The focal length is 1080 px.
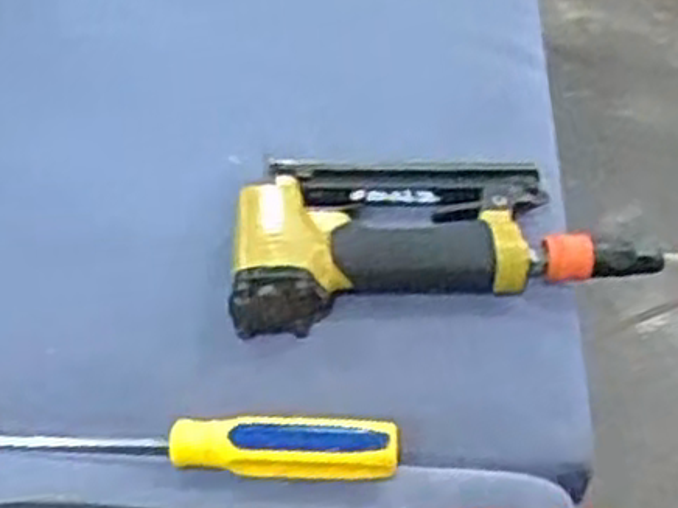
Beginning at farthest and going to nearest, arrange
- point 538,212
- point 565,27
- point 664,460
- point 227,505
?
point 565,27 > point 664,460 > point 538,212 > point 227,505

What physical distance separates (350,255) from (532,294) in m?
0.115

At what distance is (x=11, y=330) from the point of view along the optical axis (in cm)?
64.8

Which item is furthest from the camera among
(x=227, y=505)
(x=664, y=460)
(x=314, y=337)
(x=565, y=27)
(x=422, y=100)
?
(x=565, y=27)

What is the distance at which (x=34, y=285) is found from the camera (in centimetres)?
68.5

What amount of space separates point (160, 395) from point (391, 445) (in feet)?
0.441

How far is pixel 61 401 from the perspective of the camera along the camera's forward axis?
23.98 inches

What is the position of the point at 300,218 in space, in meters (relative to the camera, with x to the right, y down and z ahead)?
(-0.022, -0.021, 0.642)

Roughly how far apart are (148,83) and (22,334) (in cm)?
98.3

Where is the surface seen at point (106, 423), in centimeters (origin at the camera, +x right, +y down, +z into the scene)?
(-12.4, 9.1, 59.6)

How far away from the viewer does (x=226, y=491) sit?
0.569 m

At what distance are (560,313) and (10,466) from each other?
1.051ft

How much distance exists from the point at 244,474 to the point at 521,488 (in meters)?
0.148

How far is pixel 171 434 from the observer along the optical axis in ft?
1.863

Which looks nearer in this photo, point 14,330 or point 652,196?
point 14,330

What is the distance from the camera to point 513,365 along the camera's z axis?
631mm

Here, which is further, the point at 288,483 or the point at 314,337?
the point at 314,337

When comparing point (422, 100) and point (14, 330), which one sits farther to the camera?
point (422, 100)

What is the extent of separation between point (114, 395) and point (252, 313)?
0.289 feet

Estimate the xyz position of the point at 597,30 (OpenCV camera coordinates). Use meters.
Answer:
(0.605, -0.524, 2.490)

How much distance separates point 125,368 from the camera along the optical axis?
0.619 metres

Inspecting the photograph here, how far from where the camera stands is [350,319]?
0.632m

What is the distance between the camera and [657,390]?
1.649 m
